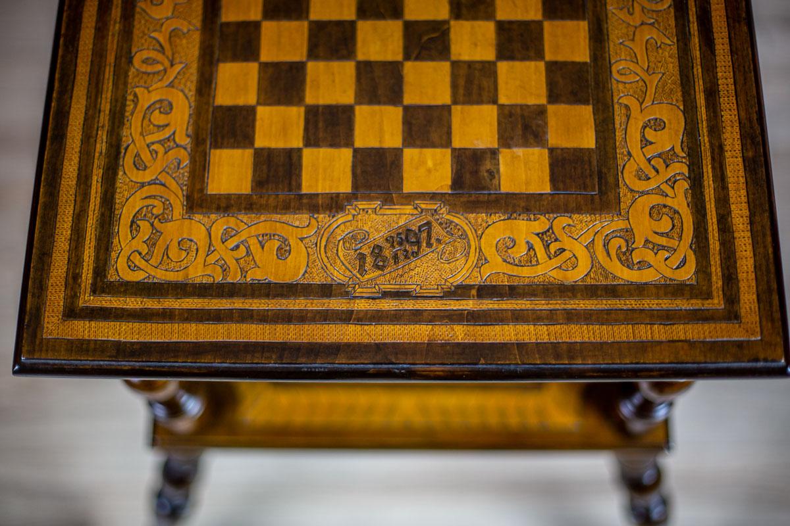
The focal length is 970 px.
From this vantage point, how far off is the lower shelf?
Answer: 84.7cm.
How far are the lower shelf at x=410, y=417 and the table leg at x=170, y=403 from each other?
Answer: 20.4cm.
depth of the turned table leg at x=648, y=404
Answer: 80.0cm.
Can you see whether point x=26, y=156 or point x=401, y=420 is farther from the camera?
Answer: Point x=26, y=156.
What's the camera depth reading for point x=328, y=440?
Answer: 83.6cm.
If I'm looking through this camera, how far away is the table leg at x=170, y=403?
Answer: 80.9cm.
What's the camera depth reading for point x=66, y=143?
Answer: 71.4cm.
